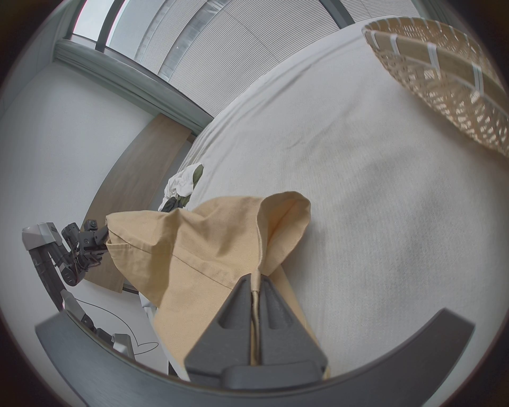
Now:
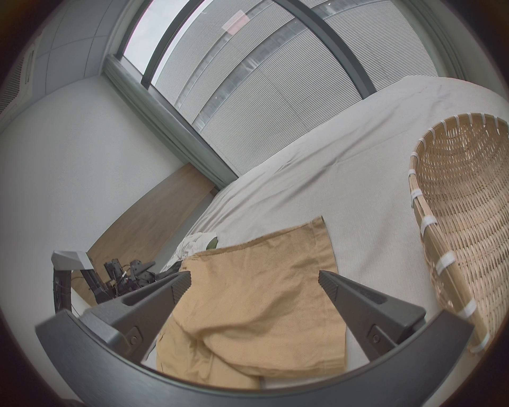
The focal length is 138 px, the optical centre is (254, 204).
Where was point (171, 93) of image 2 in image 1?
[129, 48]
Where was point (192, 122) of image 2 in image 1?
[157, 71]
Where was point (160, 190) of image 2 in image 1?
[136, 146]
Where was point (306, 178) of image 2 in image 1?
[284, 85]
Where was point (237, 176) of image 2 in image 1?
[213, 117]
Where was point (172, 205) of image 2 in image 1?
[152, 158]
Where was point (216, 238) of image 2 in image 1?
[201, 165]
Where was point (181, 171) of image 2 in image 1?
[153, 123]
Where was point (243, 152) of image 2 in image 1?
[216, 90]
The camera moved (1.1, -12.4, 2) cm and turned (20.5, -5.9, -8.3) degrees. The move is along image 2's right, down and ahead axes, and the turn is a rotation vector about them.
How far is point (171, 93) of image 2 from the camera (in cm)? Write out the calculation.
In image 1: (129, 48)
Lens distortion: too large to triangulate
Depth by eye ~ 104.8 cm
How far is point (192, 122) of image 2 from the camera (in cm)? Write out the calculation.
In image 1: (157, 71)
Lens distortion: too large to triangulate
Depth by eye ~ 121.0 cm
